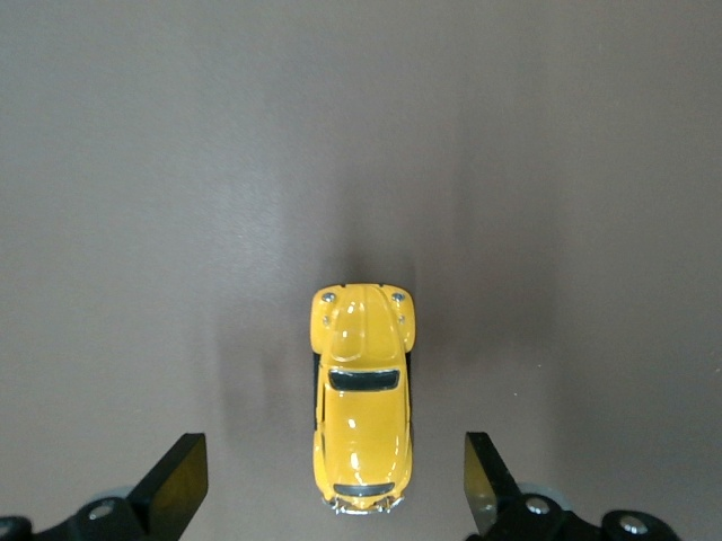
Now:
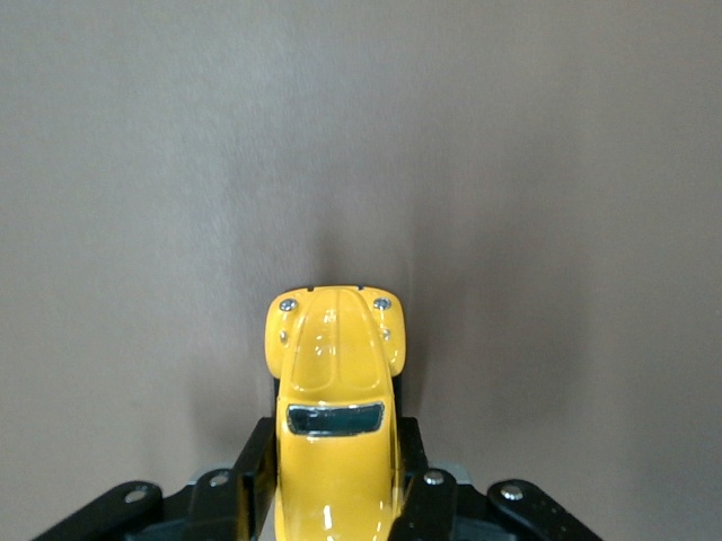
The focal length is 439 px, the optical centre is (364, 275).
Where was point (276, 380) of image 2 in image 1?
moved
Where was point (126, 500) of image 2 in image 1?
on the gripper
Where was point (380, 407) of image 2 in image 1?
moved
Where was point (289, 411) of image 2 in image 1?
moved
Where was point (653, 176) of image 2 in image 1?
out of view
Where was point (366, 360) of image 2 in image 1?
moved
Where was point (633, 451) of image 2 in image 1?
out of view
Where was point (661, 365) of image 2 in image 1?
out of view
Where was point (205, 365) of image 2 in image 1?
out of view
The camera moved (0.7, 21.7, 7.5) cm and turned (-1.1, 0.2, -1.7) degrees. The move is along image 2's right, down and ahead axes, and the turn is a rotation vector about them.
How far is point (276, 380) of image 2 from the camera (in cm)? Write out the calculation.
Same point in image 1: it moved, so can't triangulate
Depth ≈ 14.7 cm
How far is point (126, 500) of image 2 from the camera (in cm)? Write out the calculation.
Same point in image 1: it moves with the camera, so can't triangulate
Depth ≈ 10.5 cm
